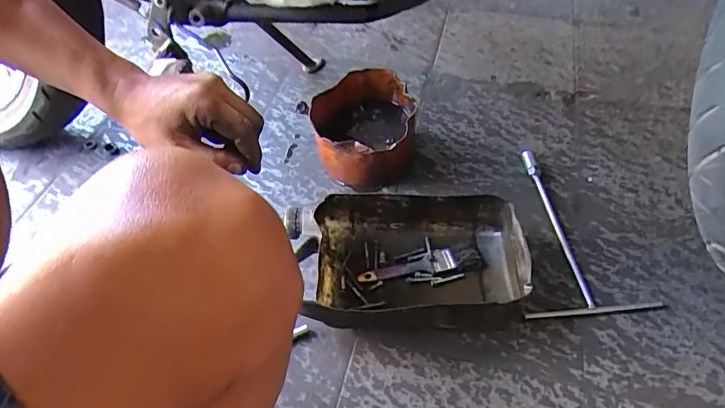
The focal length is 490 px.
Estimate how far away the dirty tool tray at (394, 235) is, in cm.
69.8
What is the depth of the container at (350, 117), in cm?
87.4
